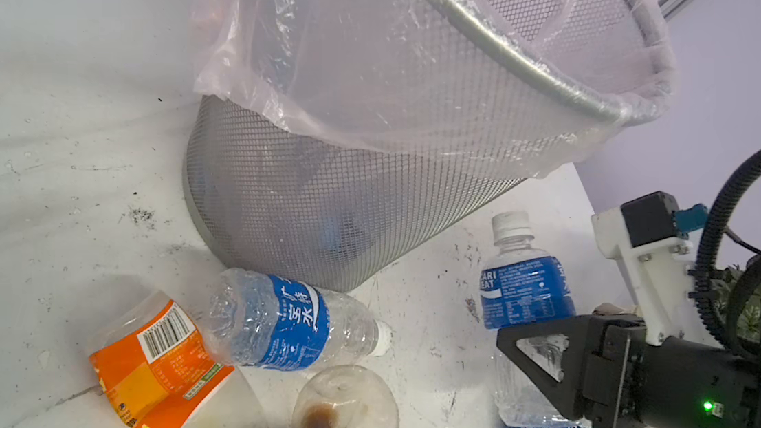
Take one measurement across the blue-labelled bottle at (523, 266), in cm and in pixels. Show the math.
Physical size: about 5.9 cm
Opposite edges: (480, 274), (558, 261)
Apparent size = sqrt((558 - 480)^2 + (274 - 261)^2) = 79 px
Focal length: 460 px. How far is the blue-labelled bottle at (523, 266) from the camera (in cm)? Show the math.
Distance = focal length * physical size / apparent size = 460 * 5.9 / 79 = 34.4 cm
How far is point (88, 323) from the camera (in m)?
0.325
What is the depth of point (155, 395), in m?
0.301
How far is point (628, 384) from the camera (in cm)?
28.5
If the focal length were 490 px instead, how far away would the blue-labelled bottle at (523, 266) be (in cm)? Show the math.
Distance = focal length * physical size / apparent size = 490 * 5.9 / 79 = 36.6 cm
